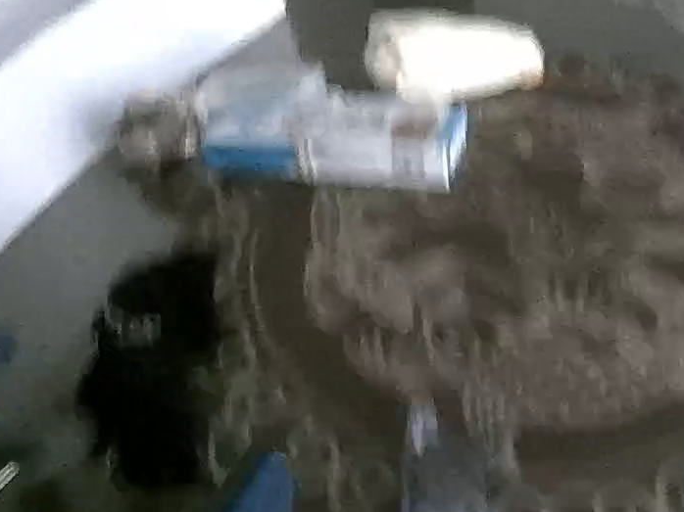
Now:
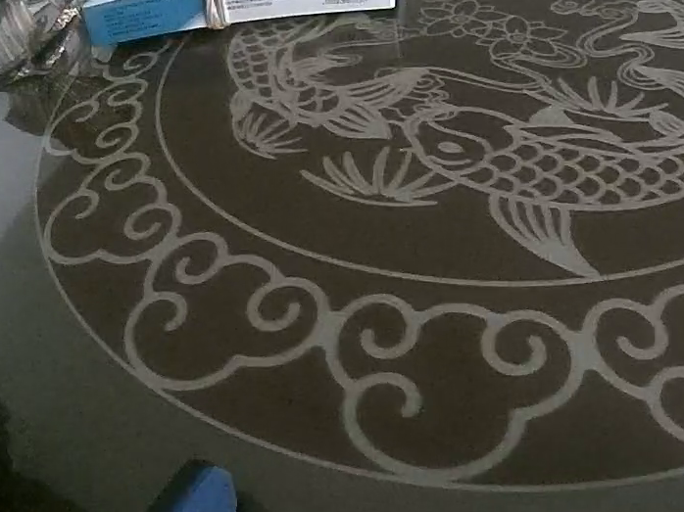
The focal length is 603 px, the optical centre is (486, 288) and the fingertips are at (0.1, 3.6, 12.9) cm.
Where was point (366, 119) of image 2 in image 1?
[399, 304]
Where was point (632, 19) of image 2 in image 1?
[647, 211]
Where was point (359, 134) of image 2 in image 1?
[389, 320]
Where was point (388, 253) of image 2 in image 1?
[385, 429]
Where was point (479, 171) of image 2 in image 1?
[465, 372]
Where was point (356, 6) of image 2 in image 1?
[415, 183]
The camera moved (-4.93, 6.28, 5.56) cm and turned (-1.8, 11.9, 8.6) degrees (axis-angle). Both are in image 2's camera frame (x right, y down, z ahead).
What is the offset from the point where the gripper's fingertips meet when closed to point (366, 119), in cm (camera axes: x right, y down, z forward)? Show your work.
In image 1: (399, 304)
Lens distortion: small
Corrected for the turn = (399, 304) rotated by (1.8, -11.9, -8.6) degrees = (268, 309)
Shift in y = 309 - 119 = 190 px
Pixels from centre = 309 - 288 = 21 px
Depth = (focal length · move down - pixels from centre · move ahead) / shift = (603 · 6.28 - 21 · 5.56) / 190 = (3786.84 - 116.76) / 190 = 3670.08 / 190 = 19.3 cm
Right of the camera ≈ -4.0 cm
Down from the camera ≈ -5.6 cm
From the fingertips = (right, down, depth) - fingertips = (-4.0, -5.6, 19.3) - (0.1, 3.6, 12.9) = (-4.1, -9.2, 6.4) cm
Is that point where the fingertips would close? no
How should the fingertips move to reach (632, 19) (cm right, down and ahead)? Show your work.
In image 1: (647, 211)
Lens distortion: too large to triangulate
Depth ≈ 22.9 cm
Right of the camera ≈ 6.1 cm
Down from the camera ≈ -11.3 cm
From the fingertips = (right, down, depth) - fingertips = (6.1, -11.3, 22.9) - (0.1, 3.6, 12.9) = (6.0, -14.9, 10.0) cm
Is that point where the fingertips would close? no
